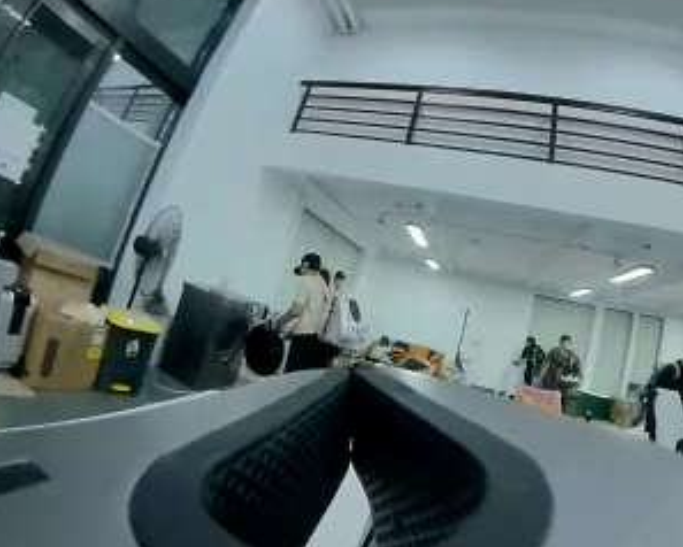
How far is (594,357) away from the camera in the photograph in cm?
670.8

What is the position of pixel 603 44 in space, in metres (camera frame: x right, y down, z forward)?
(3.148, -2.554, 2.862)

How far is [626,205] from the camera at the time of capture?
2.567 metres

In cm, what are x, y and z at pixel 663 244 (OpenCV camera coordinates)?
(345.0, -13.0, 290.1)

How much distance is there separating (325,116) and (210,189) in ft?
5.683

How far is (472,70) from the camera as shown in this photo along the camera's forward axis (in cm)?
339.9

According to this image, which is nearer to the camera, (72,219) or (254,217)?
(72,219)

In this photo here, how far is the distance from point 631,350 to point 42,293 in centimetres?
960.5

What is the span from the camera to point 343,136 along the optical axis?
146.01 inches

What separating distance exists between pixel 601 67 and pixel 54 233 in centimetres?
571.4

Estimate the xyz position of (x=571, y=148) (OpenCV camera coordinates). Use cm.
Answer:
(235.7, -118.4, 293.8)

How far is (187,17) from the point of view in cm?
266.9

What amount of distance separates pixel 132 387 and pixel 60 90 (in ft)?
7.496

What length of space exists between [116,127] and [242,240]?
1900 millimetres

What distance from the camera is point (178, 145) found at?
2.914 metres

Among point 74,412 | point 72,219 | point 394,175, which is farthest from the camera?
point 394,175

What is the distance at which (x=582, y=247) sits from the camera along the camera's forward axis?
3734 millimetres

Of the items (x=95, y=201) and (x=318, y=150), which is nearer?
(x=95, y=201)

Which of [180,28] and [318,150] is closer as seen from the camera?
[180,28]

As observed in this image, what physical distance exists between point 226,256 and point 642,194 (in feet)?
14.261

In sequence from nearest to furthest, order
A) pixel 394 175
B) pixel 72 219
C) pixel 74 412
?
pixel 74 412
pixel 72 219
pixel 394 175

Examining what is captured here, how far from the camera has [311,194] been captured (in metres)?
5.033

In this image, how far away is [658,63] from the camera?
2.615 m
